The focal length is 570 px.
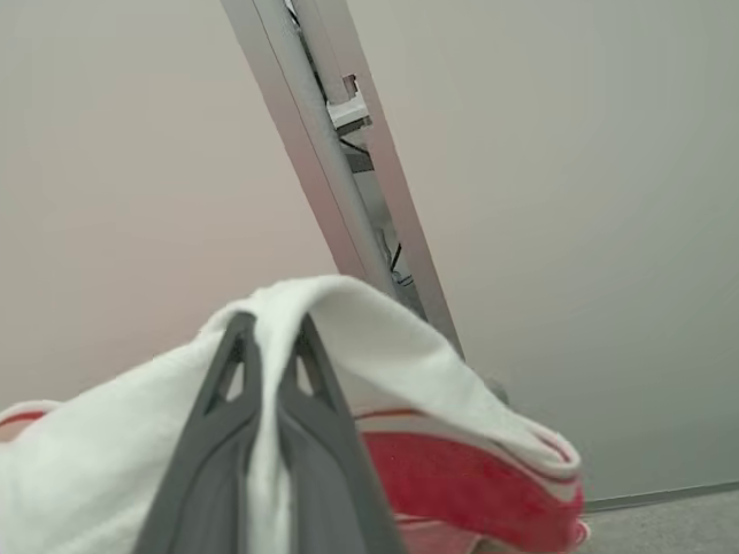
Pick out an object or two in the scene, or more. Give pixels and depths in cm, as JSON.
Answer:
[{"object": "metal post", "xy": [297, 82], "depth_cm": 36.6}]

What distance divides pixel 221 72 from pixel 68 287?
0.744 feet

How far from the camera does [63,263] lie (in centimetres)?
43.0

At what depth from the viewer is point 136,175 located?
0.39 m

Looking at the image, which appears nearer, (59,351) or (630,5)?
(630,5)

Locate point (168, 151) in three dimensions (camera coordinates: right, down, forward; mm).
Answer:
(-143, -90, 385)

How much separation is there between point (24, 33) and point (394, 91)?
256 millimetres

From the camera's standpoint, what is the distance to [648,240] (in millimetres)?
408

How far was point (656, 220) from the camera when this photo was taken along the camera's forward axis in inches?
15.79

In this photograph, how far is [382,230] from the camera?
42.0cm

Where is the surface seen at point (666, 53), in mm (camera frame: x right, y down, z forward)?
(169, -129, 349)

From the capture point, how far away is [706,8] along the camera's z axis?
13.17 inches

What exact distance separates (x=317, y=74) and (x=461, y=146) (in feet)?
0.35

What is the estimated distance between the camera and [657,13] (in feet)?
1.11

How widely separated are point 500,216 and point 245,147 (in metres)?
0.18

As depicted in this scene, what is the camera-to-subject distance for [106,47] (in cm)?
34.8
